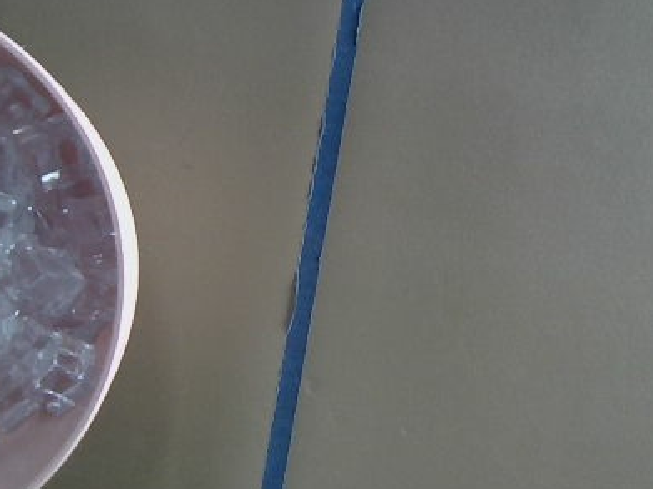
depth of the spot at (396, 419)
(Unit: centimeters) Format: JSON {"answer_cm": 36.4}
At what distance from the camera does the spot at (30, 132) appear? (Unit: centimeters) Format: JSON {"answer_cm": 31.4}
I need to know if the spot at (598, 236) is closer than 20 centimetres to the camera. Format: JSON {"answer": false}
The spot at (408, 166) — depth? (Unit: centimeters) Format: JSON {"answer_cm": 35.5}
